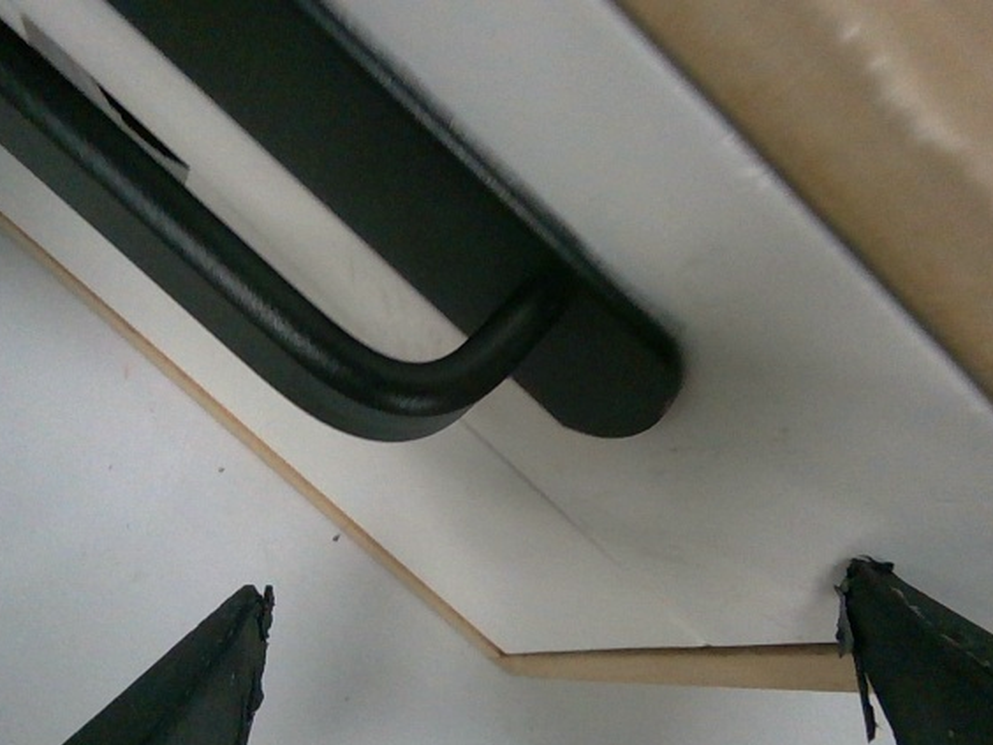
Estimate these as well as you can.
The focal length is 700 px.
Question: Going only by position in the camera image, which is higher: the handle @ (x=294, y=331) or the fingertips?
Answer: the handle @ (x=294, y=331)

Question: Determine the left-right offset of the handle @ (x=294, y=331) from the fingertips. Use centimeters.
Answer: 2.6 to the left

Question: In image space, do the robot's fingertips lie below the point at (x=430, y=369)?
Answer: yes

